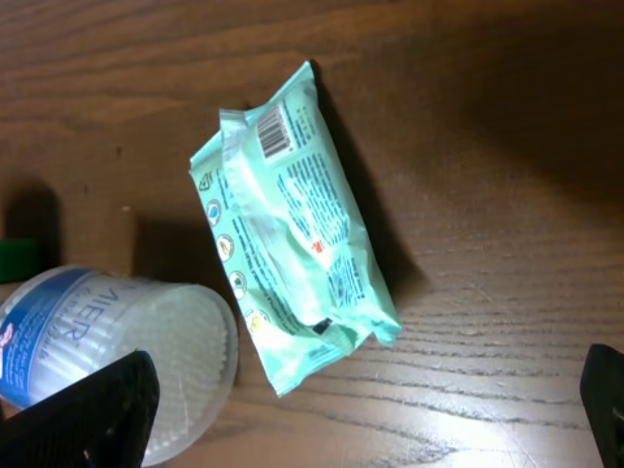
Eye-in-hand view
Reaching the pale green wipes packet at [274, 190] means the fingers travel 38 mm to the left, 11 mm up and 104 mm forward.
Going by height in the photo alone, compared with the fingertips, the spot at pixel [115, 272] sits higher.
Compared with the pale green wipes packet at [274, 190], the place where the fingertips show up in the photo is lower.
